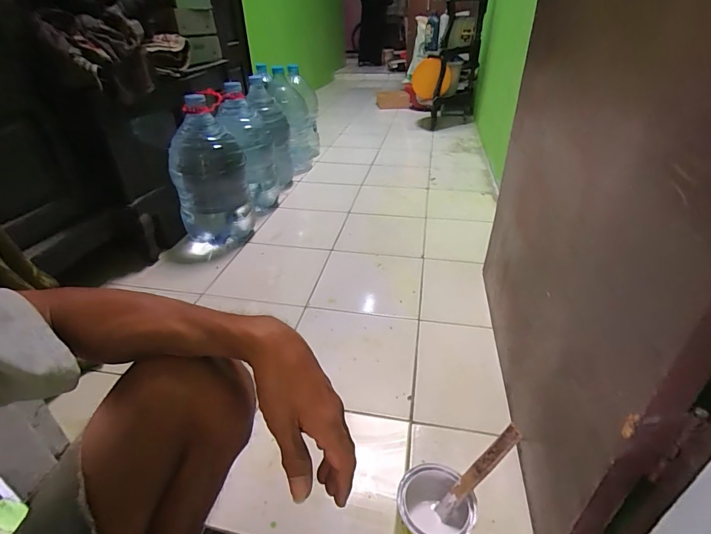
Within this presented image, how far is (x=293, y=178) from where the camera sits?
195.9 centimetres

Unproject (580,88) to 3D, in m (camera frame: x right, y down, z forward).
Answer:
(0.448, -0.356, 0.765)

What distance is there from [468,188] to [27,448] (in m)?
1.67

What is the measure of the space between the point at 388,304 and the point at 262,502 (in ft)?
1.86

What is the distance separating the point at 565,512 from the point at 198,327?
49.0 centimetres

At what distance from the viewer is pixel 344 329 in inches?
38.35

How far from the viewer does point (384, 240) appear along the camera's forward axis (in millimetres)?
1361

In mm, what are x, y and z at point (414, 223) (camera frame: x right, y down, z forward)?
(230, -167, 1480)

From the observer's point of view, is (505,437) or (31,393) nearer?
(31,393)

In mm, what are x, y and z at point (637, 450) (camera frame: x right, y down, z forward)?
(270, 176, 365)

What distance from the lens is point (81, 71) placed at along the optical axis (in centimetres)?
101.0

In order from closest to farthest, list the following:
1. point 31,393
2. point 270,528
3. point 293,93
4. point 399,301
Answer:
point 31,393, point 270,528, point 399,301, point 293,93

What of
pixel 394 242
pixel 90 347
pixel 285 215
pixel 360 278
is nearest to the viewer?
pixel 90 347

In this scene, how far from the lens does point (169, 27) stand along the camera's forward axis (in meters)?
1.48

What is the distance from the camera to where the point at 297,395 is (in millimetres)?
298

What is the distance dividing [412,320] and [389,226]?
558 millimetres

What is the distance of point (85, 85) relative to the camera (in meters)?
1.02

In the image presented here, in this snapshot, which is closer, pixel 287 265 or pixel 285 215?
pixel 287 265

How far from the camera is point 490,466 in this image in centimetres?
50.1

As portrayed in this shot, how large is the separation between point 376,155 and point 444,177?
1.629 feet

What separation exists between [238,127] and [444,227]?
34.84 inches

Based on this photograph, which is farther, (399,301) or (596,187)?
(399,301)

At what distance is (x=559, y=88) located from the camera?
2.624ft
